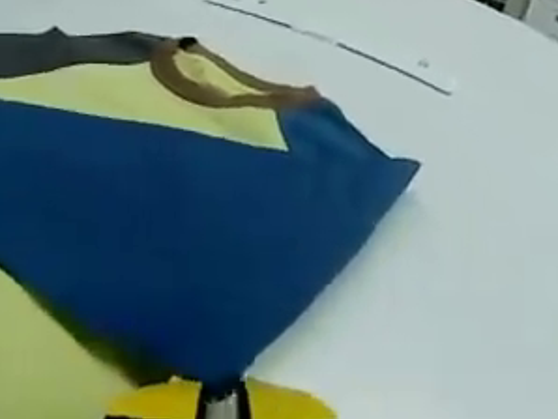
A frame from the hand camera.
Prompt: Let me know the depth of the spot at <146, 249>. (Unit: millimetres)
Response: That's 165 mm.

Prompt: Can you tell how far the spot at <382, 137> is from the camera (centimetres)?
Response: It's 26.4 cm away.

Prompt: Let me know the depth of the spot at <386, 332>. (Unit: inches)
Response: The camera is 6.4 in from the spot at <386, 332>.

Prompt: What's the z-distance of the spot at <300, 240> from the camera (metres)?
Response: It's roughly 0.182 m from the lens.

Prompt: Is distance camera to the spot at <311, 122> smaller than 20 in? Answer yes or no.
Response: Yes.

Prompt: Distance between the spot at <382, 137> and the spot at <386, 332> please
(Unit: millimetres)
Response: The distance is about 146 mm.

